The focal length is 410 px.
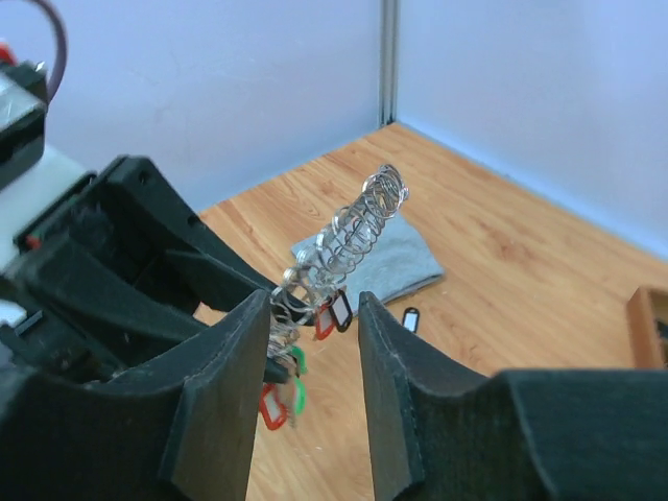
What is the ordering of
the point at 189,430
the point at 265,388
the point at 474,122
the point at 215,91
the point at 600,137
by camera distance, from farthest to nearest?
the point at 474,122 → the point at 215,91 → the point at 600,137 → the point at 265,388 → the point at 189,430

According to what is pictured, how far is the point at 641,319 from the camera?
494 millimetres

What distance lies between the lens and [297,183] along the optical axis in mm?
812

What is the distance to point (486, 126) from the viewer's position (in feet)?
2.577

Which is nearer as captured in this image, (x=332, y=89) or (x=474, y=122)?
(x=474, y=122)

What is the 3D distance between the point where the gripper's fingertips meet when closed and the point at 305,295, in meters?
0.032

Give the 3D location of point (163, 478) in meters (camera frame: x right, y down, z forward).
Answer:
(-0.025, 0.035, 0.061)

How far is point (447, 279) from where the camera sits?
60.8cm

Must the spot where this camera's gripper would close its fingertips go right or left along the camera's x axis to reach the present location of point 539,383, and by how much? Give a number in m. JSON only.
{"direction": "right", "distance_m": 0.024}

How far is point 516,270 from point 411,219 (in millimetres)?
190

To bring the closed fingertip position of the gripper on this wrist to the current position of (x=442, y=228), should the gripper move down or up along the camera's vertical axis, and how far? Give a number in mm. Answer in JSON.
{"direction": "up", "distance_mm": 53}

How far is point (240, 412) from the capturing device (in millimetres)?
100

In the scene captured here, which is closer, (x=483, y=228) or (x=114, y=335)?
(x=114, y=335)

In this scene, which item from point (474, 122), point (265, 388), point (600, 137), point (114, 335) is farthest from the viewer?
point (474, 122)

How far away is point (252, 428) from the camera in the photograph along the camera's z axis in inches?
4.49

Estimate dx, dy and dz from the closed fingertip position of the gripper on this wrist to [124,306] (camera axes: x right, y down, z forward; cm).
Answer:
(-8.3, 0.6, 2.6)

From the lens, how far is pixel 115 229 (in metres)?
0.194

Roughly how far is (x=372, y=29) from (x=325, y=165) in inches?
11.98

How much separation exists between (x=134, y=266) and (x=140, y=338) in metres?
0.041

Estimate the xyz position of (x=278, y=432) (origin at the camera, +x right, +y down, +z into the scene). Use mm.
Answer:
(-60, 212, 463)

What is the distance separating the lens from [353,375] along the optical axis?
508 mm

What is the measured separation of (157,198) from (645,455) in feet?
0.665

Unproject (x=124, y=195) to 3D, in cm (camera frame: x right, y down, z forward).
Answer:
(-9.6, -2.4, 18.9)

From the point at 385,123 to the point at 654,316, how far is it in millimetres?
685

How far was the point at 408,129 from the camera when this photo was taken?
933mm

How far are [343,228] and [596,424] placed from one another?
15.2cm
